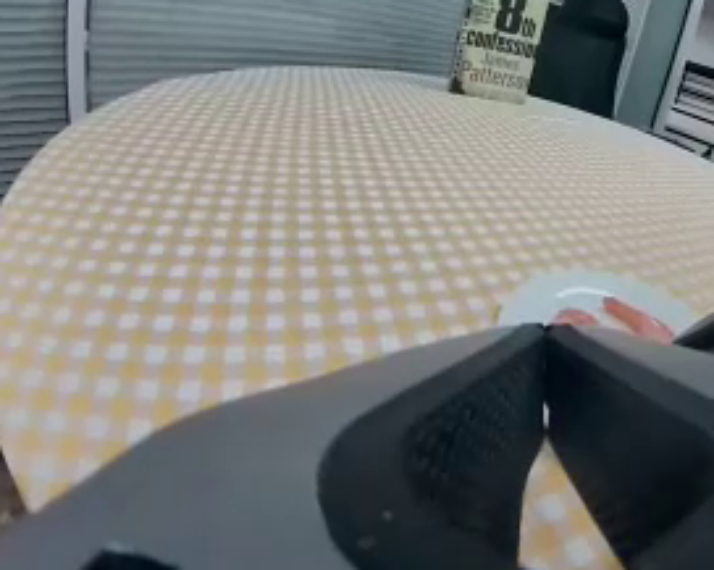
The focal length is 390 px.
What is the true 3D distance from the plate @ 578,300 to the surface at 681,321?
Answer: around 7.6 cm
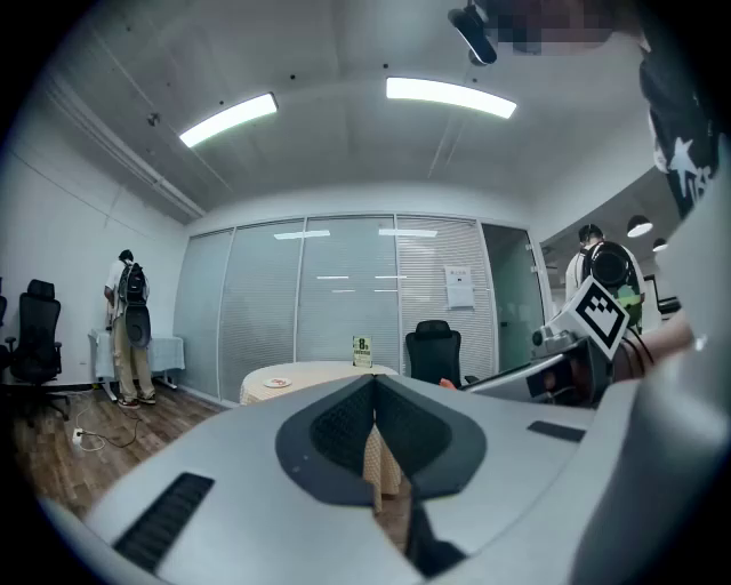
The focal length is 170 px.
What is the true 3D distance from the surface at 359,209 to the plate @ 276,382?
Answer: around 194.9 cm
